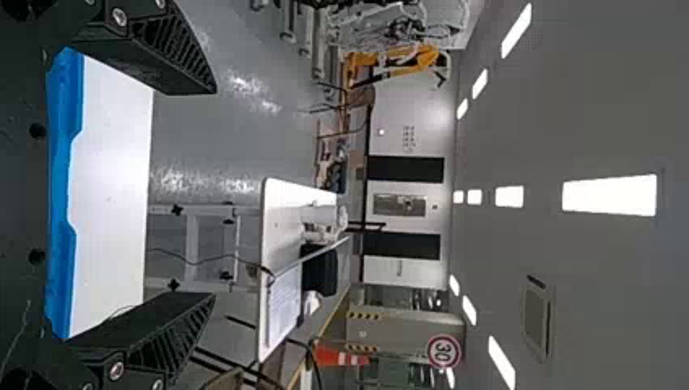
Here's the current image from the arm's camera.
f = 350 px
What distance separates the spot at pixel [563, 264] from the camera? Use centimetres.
Around 339 centimetres.
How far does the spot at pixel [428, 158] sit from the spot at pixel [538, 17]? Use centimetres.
Around 516 centimetres.
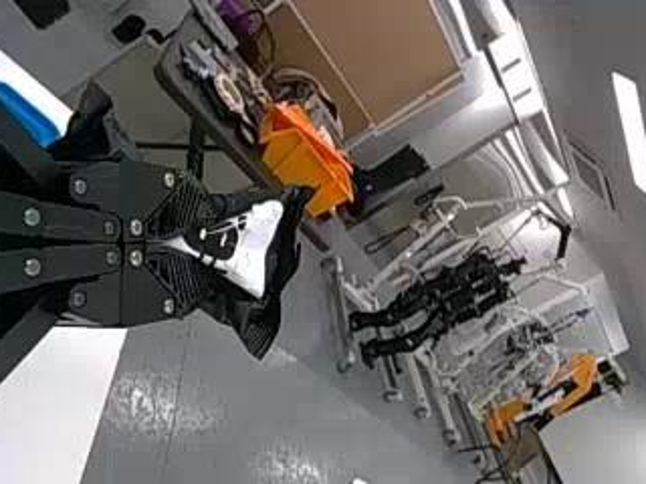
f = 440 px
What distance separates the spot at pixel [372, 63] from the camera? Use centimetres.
Around 334 centimetres.
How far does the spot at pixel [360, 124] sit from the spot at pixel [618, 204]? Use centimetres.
Around 311 centimetres.
